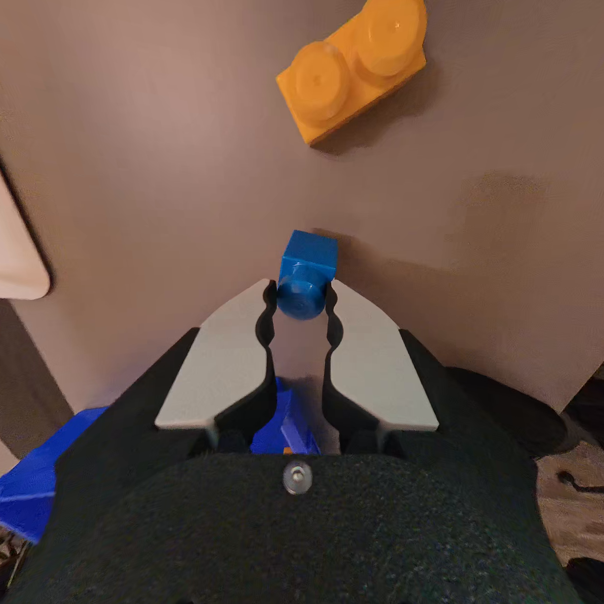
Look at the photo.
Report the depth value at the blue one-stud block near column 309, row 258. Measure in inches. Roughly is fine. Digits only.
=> 6
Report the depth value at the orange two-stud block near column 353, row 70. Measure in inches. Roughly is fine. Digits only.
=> 5
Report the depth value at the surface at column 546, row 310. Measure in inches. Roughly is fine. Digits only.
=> 8
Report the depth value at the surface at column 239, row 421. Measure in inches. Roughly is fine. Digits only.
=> 3
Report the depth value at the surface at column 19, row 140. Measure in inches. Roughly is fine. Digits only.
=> 7
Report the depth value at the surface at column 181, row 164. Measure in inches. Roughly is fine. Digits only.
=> 7
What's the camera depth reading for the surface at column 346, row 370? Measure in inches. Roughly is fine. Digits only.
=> 3
